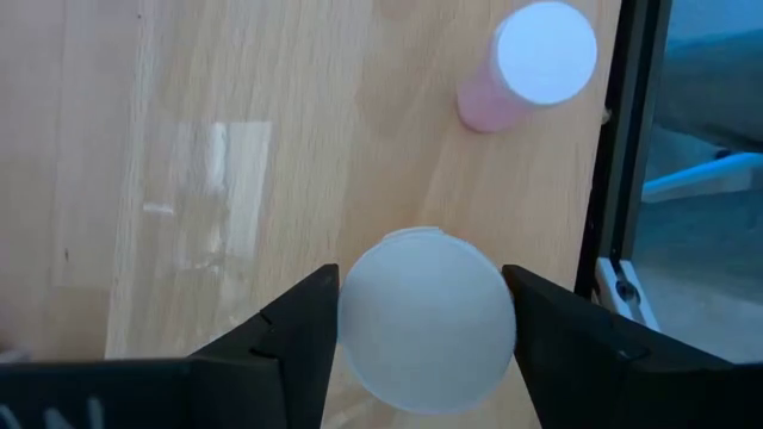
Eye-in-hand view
Estimate the white cap's real width, not how big it looks in the image.
44 mm.
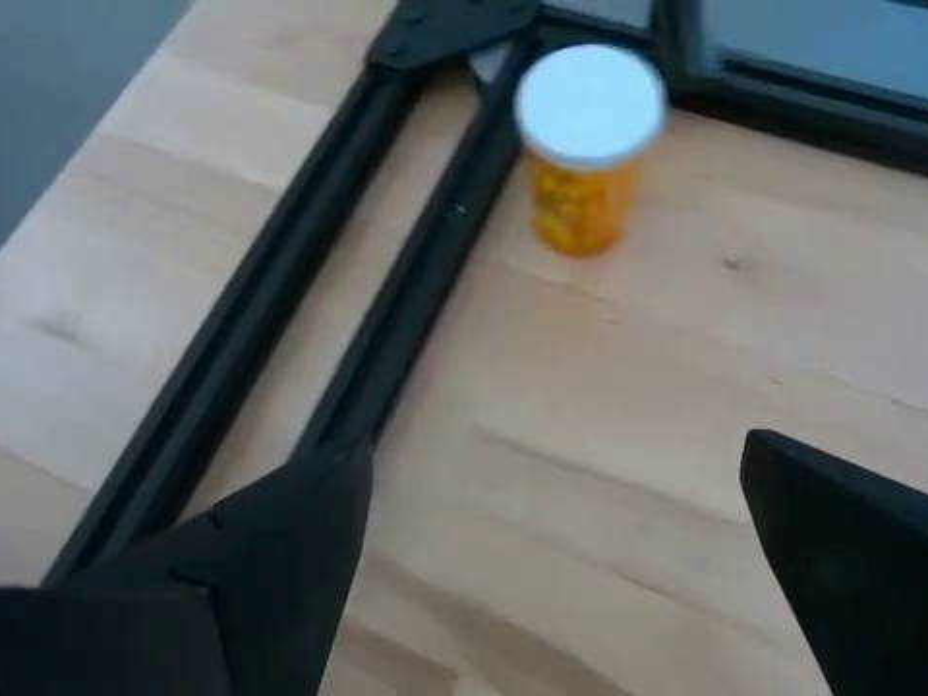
Estimate the large orange bottle's real width, not how big it looks in the image.
42 mm.
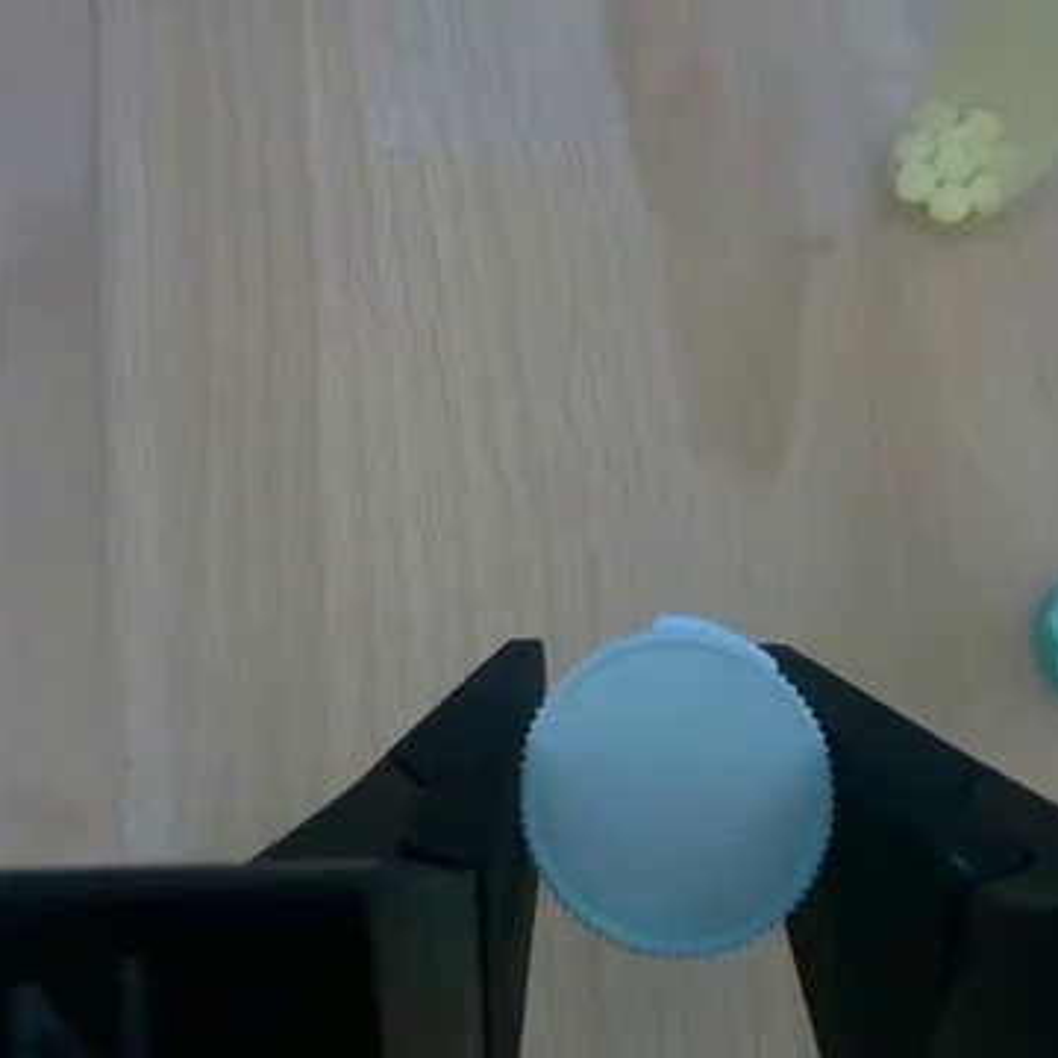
Estimate the bottle's real width, not how big it looks in the image.
26 mm.
